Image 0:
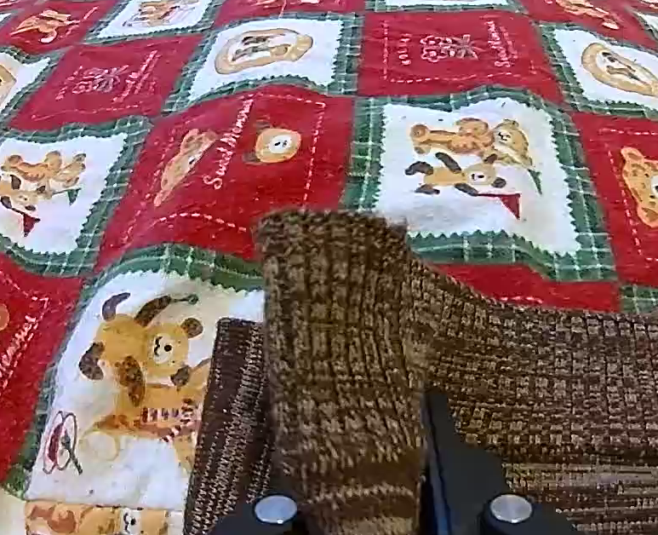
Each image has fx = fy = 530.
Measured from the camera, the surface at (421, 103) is 8 inches away.
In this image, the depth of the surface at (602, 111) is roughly 8 inches.
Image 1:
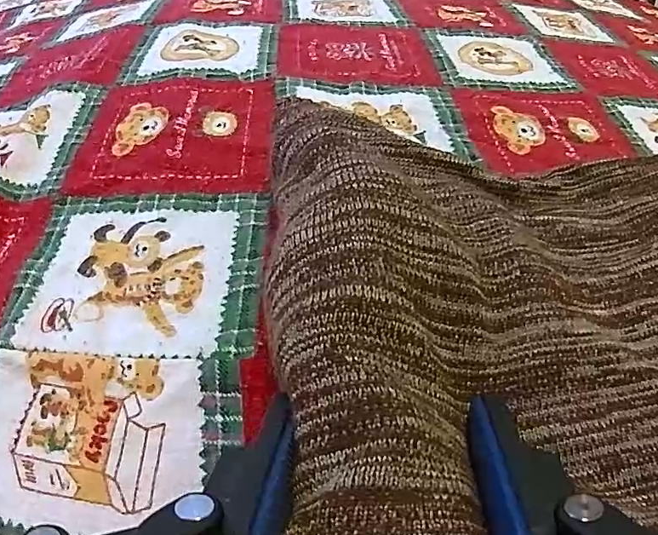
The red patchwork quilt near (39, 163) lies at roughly 9 inches from the camera.
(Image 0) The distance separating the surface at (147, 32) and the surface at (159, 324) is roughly 9 inches.
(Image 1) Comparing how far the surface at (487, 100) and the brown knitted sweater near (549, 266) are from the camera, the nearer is the brown knitted sweater near (549, 266).
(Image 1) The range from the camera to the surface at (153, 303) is 7 inches.
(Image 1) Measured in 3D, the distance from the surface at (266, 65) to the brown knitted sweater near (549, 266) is 9 inches.
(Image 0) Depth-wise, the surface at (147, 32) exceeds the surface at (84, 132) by 3 inches.
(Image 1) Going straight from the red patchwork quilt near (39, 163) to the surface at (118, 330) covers 5 inches.
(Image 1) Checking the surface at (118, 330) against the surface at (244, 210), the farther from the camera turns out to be the surface at (244, 210).
